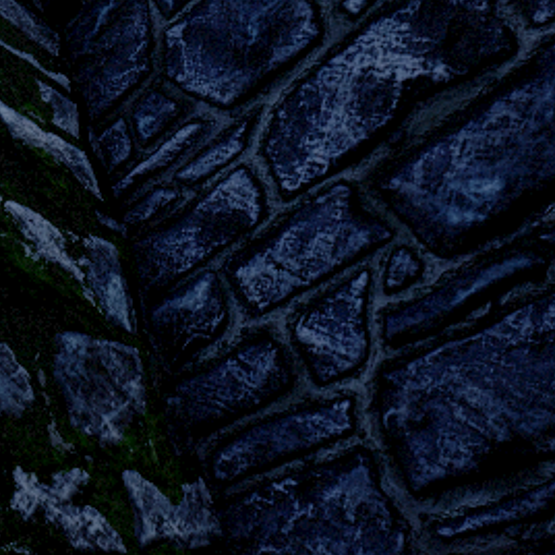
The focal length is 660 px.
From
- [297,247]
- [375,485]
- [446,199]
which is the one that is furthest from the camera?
[297,247]

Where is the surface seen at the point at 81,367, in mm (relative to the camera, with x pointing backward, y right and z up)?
(-2597, -803, -376)

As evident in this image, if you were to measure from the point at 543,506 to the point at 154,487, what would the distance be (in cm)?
143

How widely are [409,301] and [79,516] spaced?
1.53 m

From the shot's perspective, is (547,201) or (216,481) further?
(216,481)

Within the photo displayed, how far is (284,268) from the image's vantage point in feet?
10.1

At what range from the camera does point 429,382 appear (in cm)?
263

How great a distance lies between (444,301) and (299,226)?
0.75 metres

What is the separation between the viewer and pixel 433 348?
2.66 meters

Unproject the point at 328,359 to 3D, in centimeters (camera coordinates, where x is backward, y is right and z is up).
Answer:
(-285, 20, -37)

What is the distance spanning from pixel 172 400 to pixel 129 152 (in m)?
1.48

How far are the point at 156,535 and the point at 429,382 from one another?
1.21 m

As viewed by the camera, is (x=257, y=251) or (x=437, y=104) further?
(x=257, y=251)

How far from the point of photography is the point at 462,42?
9.86 ft

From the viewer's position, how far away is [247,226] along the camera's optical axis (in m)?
3.24

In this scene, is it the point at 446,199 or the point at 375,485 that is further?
the point at 446,199

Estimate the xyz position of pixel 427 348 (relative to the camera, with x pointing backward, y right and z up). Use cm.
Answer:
(-267, 57, -30)

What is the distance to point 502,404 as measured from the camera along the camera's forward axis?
249cm

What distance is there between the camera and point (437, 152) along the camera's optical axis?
2.91m

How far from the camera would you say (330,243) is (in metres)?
3.01

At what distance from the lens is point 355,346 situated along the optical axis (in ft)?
9.22

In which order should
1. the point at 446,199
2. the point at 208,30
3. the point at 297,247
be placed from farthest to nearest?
the point at 208,30 → the point at 297,247 → the point at 446,199

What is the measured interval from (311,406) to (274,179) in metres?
1.10
